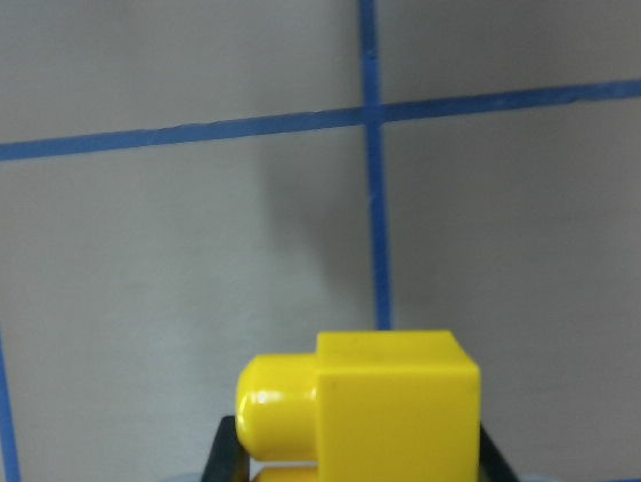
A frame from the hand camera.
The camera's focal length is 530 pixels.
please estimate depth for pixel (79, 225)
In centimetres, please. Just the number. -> 31.4
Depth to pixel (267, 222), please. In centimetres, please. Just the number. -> 31.3
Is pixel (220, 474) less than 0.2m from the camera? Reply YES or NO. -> YES
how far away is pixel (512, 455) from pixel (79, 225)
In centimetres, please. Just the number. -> 29.9
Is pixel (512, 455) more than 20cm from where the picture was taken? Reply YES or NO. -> YES
